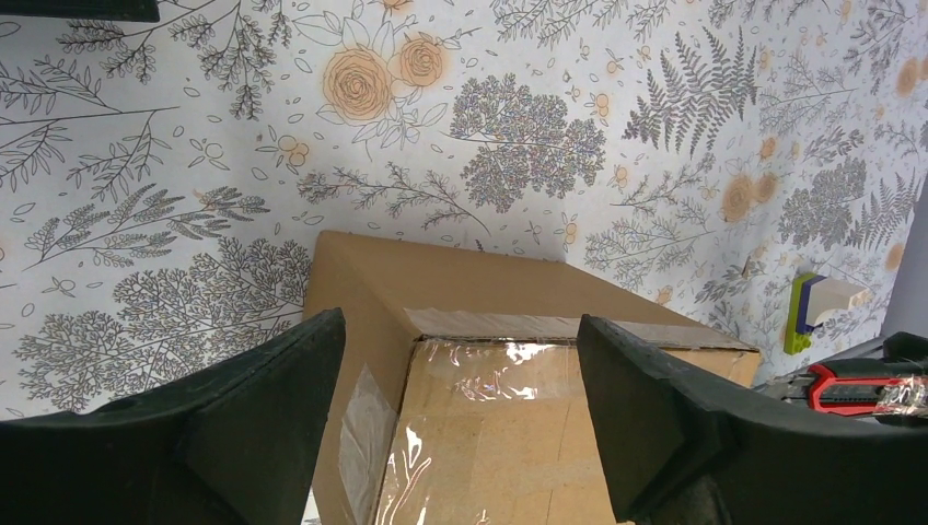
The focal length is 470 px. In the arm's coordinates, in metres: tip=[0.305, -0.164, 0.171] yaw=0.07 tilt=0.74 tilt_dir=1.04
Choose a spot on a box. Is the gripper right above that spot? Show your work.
Box: pixel (417, 292)
Going straight down, the gripper lands at: (431, 304)
Offset right in the picture ≈ 0.005 m, after correcting for the viewing angle (in raw pixels, the point is left of the landing spot)
Offset up in the picture ≈ -0.004 m
Picture right, in the arm's axes = (cos(yaw), sin(yaw)) = (cos(0.07), sin(0.07)) = (0.998, 0.070)
Picture up, in the arm's axes = (-sin(yaw), cos(yaw)) = (-0.070, 0.998)
Move = offset right · picture right + offset up · picture up = 0.005 · (0.998, 0.070) + (-0.004) · (-0.070, 0.998) = (0.005, -0.004) m
Goal = tip + move = (0.305, -0.164) + (0.005, -0.004) = (0.310, -0.168) m
Distance to move = √(0.005² + (-0.004)²) = 0.006 m
Lined up (within 0.02 m)? 0.006 < 0.02, so yes
